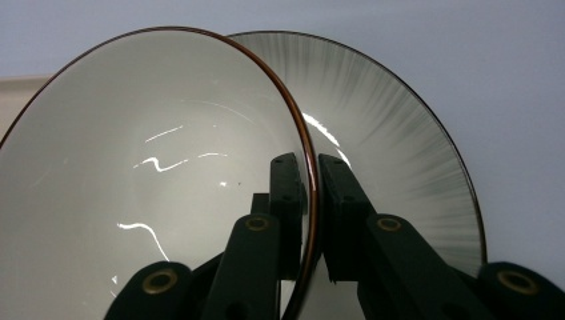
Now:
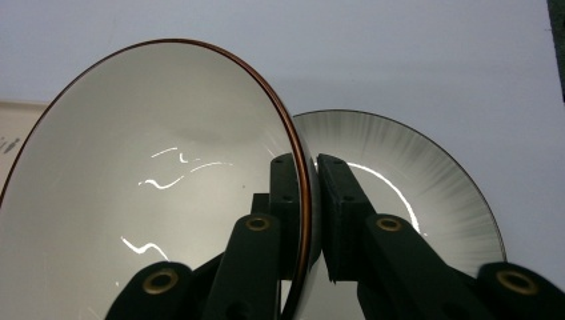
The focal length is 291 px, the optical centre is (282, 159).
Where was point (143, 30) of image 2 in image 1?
out of view
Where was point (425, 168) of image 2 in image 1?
[367, 102]
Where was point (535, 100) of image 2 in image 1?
out of view
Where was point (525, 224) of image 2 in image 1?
[513, 165]
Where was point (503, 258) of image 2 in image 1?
[479, 220]
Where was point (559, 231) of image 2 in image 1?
[560, 168]
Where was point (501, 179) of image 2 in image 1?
[478, 104]
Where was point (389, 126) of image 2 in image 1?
[310, 45]
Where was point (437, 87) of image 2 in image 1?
out of view
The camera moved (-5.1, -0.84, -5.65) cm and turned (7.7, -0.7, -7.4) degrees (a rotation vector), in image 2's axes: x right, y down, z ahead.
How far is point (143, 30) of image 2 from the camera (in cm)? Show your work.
Match in image 1: out of view, so can't triangulate
Estimated depth ≈ 33.5 cm
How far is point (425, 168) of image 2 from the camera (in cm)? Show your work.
Match in image 1: (367, 102)
Lens distortion: small
With the camera's turn undone = (367, 102) rotated by (-7.7, 0.7, 7.4) degrees = (374, 153)
Shift in x = 374 - 425 = -51 px
Pixels from centre = 374 - 282 = 92 px
Depth = (focal length · move right - pixels from centre · move ahead) / shift = (291 · (-5.1) - 92 · (-5.65)) / (-51) = (-1484.1 - (-519.8)) / (-51) = -964.3 / (-51) = 18.9 cm
